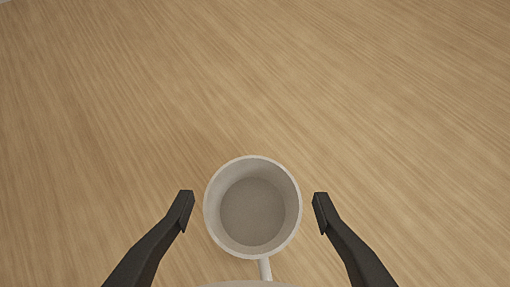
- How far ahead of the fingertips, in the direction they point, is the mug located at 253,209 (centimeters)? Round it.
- Roughly 6 cm.
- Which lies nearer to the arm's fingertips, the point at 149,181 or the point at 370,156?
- The point at 149,181.
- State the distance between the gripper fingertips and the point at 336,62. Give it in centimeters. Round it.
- Roughly 31 cm.
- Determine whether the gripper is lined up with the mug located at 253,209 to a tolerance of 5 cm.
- Nope.
